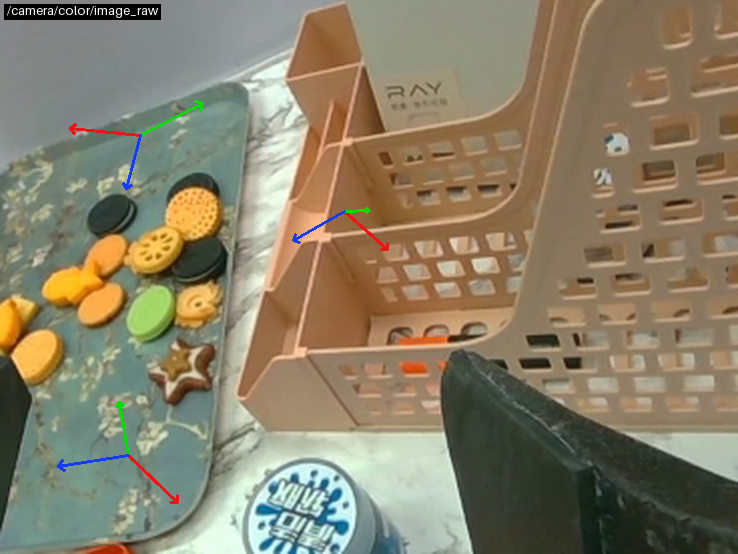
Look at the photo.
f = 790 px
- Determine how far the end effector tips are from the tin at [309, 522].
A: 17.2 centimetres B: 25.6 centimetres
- B
